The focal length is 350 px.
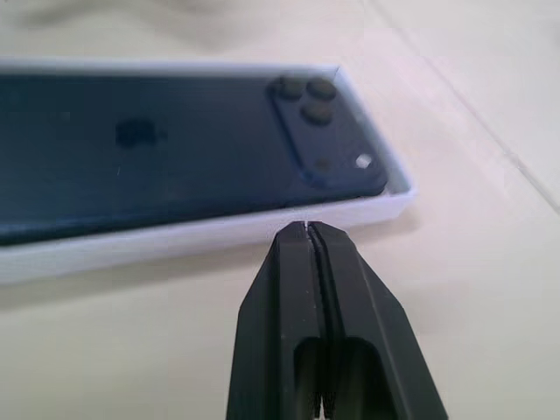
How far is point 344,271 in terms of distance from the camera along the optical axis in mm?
69

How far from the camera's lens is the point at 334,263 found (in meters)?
0.07

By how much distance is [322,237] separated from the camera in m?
0.08

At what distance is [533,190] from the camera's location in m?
0.22

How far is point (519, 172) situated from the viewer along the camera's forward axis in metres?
0.23

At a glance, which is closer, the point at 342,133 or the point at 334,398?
the point at 334,398

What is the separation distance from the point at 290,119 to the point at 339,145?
27 mm

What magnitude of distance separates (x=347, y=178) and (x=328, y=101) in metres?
0.06

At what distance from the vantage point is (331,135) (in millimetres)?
169

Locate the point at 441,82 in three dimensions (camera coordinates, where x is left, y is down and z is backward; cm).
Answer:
(-13.1, -10.1, -27.3)

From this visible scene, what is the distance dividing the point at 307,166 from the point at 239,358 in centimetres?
10.3

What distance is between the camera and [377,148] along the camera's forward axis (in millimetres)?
183

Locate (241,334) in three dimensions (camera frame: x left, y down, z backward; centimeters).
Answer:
(0.6, 2.2, -6.2)

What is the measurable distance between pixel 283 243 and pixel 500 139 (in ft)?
0.79

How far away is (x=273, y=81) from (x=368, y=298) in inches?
5.88

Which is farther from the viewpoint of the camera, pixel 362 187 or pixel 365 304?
pixel 362 187

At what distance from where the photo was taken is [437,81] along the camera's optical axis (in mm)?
273

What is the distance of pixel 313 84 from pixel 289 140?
45mm

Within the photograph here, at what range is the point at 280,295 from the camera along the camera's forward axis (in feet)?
0.21

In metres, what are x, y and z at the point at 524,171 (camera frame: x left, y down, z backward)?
(-0.167, -0.026, -0.231)

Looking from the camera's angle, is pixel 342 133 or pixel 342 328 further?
pixel 342 133
